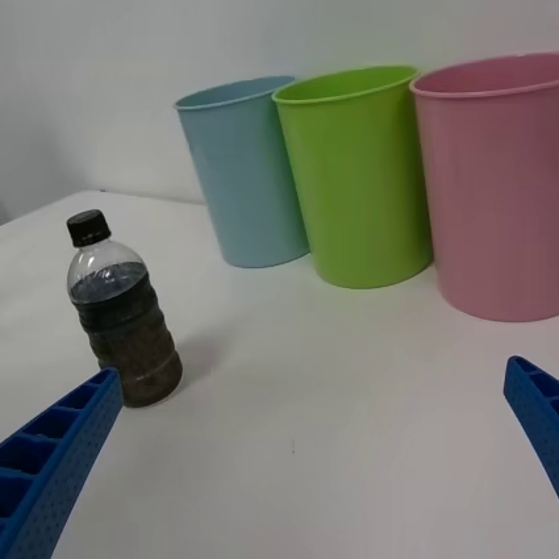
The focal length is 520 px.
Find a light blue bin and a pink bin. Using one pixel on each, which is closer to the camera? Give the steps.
Light blue bin: pixel (245, 171), depth ≈ 62.8 cm
Pink bin: pixel (514, 184), depth ≈ 43.0 cm
Comparison: 43.0 < 62.8
Answer: pink bin
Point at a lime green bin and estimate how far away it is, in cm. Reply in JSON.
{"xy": [359, 176], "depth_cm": 53.4}
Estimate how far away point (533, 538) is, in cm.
30.5
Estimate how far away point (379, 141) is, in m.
0.519
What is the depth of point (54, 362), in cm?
57.4
